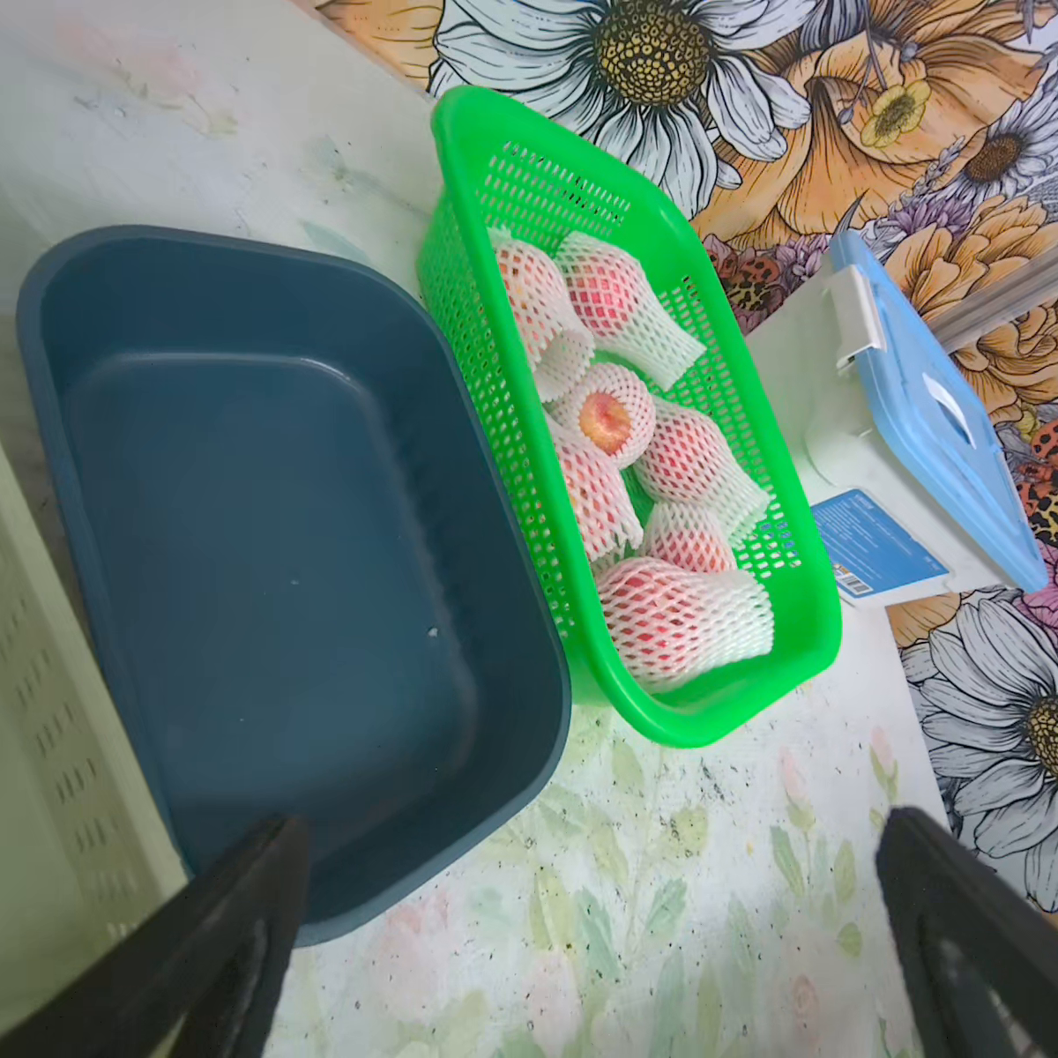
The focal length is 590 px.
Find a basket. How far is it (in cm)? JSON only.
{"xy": [527, 182], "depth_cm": 41.5}
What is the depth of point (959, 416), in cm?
56.5
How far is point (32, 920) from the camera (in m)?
0.181
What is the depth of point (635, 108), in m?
0.549
